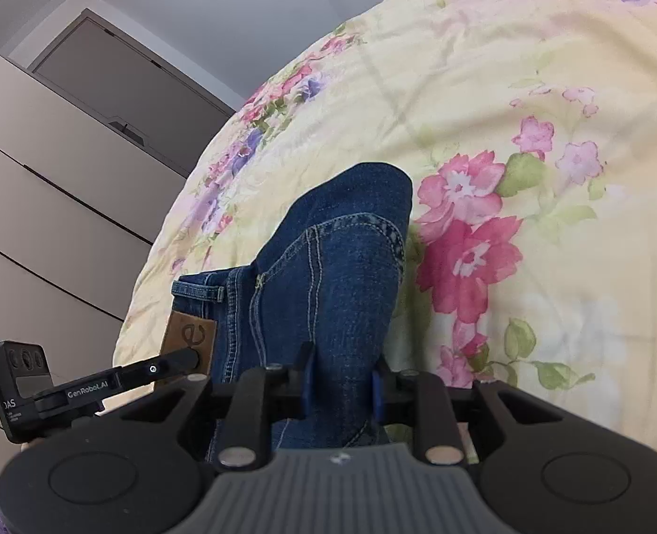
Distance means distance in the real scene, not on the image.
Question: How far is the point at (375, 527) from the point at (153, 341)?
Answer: The direct distance between the point at (375, 527) and the point at (153, 341) works out to 0.57 m.

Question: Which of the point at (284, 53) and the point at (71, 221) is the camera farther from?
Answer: Of the point at (284, 53) and the point at (71, 221), the more distant from the viewpoint is the point at (284, 53).

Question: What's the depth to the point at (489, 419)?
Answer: Looking through the camera, the point at (489, 419) is about 0.07 m away.

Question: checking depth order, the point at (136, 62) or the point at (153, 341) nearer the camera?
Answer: Looking at the point at (136, 62) and the point at (153, 341), the camera sits closer to the point at (153, 341).

